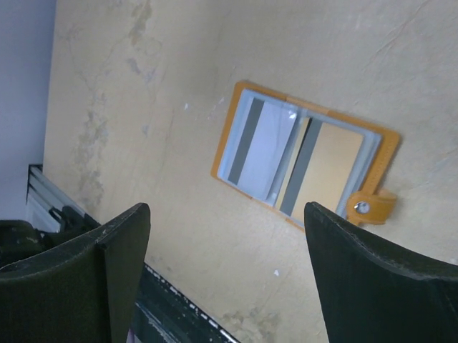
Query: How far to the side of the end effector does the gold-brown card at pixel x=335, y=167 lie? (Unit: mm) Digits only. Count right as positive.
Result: 84
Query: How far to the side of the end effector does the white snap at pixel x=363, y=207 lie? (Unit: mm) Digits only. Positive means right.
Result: 97
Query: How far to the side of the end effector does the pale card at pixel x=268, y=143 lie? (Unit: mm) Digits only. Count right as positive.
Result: 37
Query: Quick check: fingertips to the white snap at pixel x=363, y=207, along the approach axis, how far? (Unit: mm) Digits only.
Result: 38
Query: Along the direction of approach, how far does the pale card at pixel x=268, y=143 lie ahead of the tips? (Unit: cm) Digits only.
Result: 11.9
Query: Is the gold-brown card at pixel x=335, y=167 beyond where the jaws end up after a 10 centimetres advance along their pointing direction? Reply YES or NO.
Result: NO.
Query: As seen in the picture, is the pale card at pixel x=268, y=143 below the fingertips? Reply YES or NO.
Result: NO.
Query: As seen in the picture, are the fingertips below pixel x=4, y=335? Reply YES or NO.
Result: NO.
